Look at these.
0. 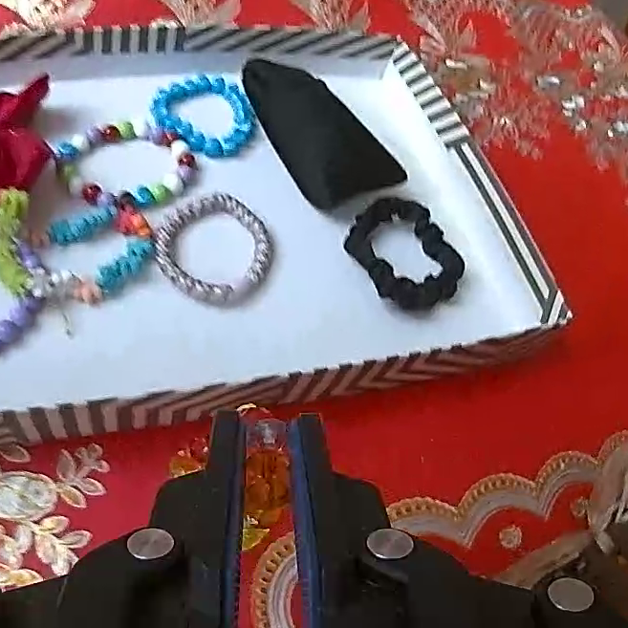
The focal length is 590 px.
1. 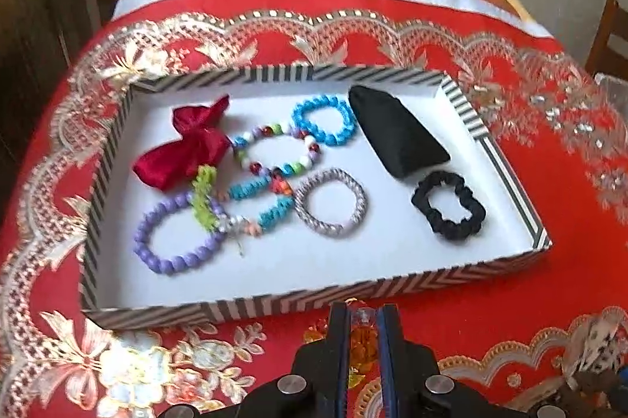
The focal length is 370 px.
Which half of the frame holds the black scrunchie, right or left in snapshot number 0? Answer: Right.
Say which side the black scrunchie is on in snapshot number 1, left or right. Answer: Right.
